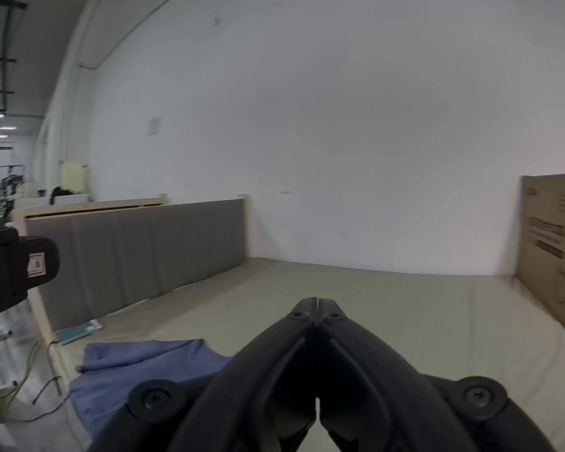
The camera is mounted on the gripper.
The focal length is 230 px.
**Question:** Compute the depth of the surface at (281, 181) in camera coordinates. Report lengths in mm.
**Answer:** The surface at (281, 181) sits about 1299 millimetres away.

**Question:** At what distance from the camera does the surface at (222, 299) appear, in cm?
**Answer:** Roughly 86.6 centimetres.

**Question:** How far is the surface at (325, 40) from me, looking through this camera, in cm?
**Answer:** Roughly 103.3 centimetres from the viewpoint.

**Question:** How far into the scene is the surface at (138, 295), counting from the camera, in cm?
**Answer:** Approximately 78.8 centimetres.

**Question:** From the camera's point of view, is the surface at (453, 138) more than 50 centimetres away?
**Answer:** Yep.

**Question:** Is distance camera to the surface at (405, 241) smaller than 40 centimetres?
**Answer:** Nope.

